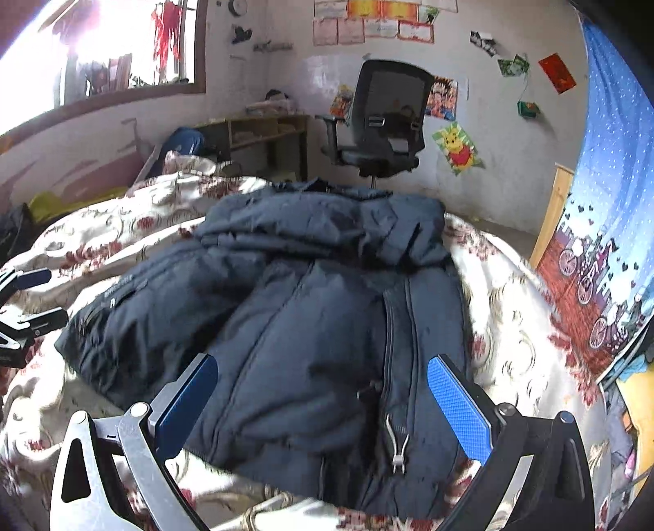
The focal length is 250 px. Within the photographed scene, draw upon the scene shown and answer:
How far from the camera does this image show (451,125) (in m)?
1.456

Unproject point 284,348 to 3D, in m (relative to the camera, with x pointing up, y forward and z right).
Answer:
(-0.063, 0.238, -0.038)

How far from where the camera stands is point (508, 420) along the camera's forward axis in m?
0.055

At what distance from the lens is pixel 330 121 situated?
3.400 ft

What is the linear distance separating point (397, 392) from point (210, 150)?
3.830 feet

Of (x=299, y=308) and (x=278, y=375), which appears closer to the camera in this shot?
(x=278, y=375)

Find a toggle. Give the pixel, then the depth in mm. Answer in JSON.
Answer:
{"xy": [398, 459], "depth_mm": 177}

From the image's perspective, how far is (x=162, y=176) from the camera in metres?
0.692

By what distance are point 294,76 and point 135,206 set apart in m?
1.871

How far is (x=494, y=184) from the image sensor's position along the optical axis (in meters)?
1.586

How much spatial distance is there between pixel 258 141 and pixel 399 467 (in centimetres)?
145.1

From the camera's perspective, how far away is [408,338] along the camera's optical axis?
27.8cm

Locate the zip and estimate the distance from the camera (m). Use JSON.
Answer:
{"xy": [389, 347], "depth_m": 0.266}

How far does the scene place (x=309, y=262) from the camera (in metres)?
0.393

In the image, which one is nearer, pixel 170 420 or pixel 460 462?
pixel 170 420

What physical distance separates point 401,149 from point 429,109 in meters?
0.884

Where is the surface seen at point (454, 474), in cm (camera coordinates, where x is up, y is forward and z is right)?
(-18.9, 16.9, 13.1)

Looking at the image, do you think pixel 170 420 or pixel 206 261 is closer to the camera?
pixel 170 420

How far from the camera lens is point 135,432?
5.0 cm
